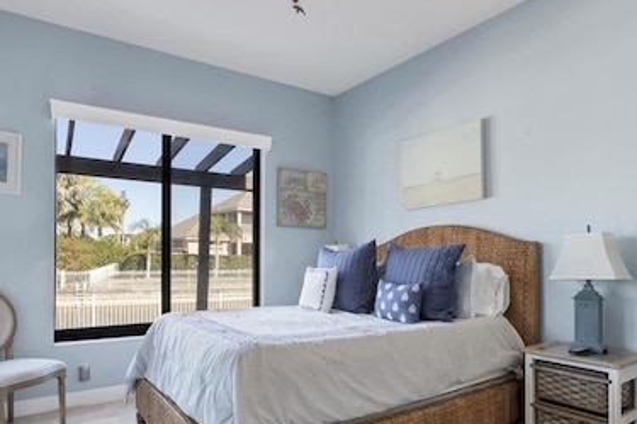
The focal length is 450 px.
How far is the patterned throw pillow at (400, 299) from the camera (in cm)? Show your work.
Endpoints: (374, 303), (421, 302)
True span ~ 29.1 cm
Span in pixels = sqrt((421 - 374)**2 + (303 - 302)**2) = 47 px
Depth = focal length * true span / span in pixels = 450 * 29.1 / 47 = 278.6 cm
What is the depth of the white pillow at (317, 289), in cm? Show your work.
Endpoints: (322, 267), (314, 310)
True span ~ 32.0 cm
Span in pixels = sqrt((322 - 314)**2 + (310 - 267)**2) = 44 px
Depth = focal length * true span / span in pixels = 450 * 32.0 / 44 = 327.3 cm
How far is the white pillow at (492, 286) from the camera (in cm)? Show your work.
Endpoints: (490, 263), (490, 316)
True span ~ 34.9 cm
Span in pixels = 316 - 263 = 53 px
Depth = focal length * true span / span in pixels = 450 * 34.9 / 53 = 296.3 cm
